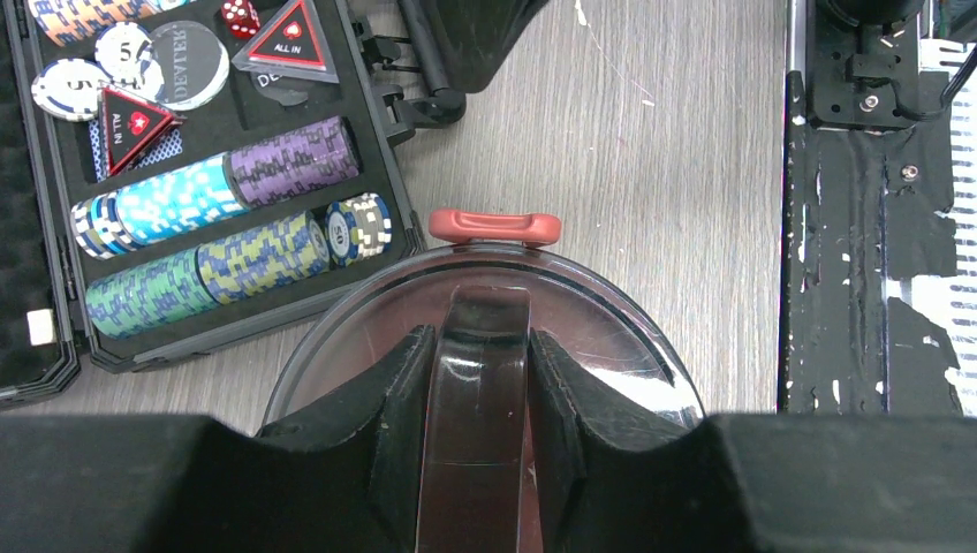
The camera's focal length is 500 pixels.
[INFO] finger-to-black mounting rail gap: 32.7 cm
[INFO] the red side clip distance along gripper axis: 2.0 cm
